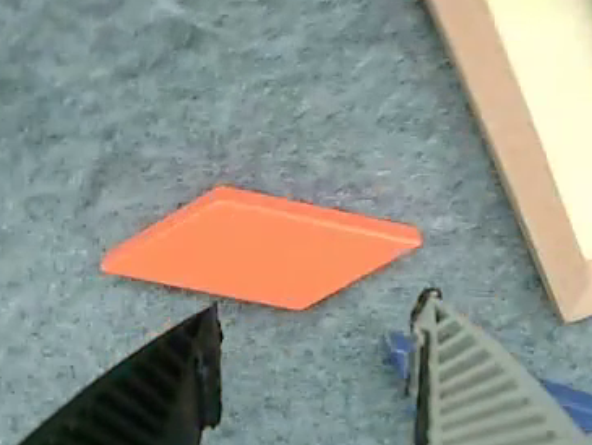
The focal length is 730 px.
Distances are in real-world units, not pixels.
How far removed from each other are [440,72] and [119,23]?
7.1 centimetres

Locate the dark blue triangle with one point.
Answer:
(578, 405)

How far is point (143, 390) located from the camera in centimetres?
10.5

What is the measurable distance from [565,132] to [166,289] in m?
0.102

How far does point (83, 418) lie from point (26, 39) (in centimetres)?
9.4

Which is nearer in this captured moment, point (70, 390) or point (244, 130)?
point (244, 130)

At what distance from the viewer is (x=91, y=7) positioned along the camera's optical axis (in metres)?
0.156

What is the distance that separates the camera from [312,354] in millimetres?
194

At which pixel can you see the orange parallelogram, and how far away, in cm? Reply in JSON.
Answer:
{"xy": [261, 249], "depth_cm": 16.9}

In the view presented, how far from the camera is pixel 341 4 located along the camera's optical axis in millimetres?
157

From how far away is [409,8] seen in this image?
15.8cm

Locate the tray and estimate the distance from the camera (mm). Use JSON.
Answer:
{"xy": [553, 158], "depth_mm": 170}

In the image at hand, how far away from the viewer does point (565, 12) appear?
6.19 inches

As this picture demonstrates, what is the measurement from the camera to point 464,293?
187 mm

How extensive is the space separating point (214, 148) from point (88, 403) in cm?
8.1

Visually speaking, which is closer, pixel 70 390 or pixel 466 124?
pixel 466 124

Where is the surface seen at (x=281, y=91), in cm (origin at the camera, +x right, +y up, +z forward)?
(-0.3, 2.9, 16.4)

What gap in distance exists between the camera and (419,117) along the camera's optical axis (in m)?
0.168

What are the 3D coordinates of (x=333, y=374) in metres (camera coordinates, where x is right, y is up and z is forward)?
(0.010, -0.041, 0.196)
